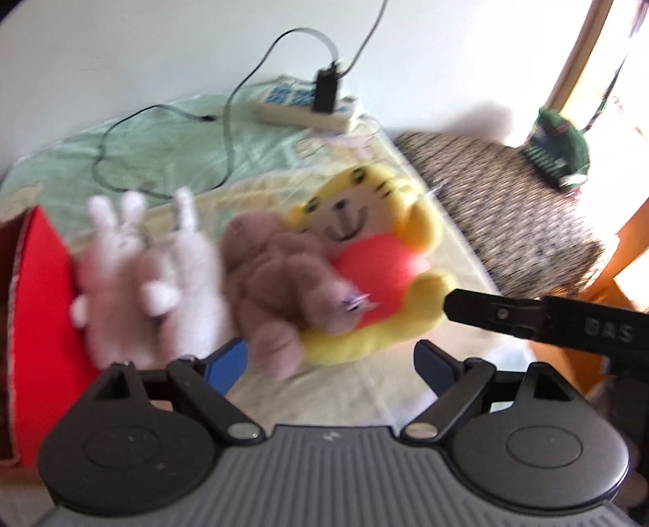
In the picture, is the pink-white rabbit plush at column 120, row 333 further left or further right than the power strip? Left
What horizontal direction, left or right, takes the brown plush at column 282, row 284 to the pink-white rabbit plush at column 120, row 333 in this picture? Left
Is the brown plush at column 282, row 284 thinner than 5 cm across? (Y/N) N
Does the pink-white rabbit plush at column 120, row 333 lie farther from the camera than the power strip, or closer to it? Closer
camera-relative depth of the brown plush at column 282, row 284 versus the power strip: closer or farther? Closer
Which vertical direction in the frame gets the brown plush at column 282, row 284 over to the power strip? Up
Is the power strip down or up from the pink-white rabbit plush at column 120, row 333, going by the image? Up
